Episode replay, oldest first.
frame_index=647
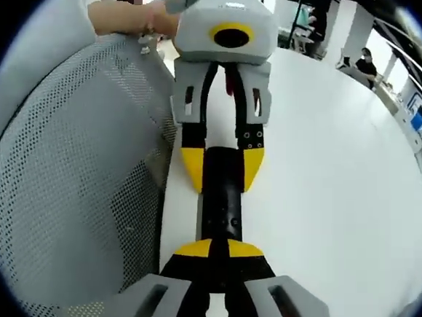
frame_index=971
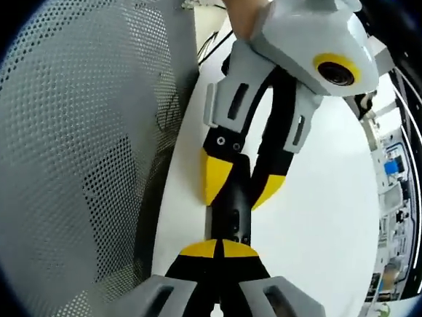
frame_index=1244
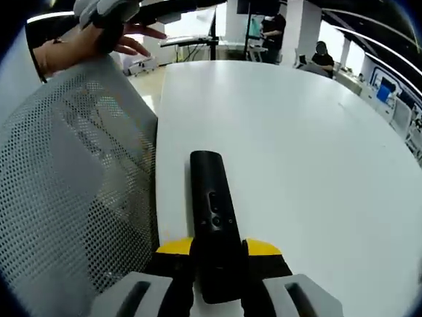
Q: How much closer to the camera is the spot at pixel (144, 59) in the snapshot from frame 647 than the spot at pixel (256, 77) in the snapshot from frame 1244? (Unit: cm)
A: 27.8 centimetres
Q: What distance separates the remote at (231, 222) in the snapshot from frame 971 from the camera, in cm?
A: 12.5 centimetres
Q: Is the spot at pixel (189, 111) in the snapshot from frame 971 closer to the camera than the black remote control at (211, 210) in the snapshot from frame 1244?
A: no
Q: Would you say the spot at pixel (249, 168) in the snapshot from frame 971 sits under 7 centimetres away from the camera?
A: no
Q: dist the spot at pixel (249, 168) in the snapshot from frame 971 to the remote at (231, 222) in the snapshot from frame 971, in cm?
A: 5.9 centimetres
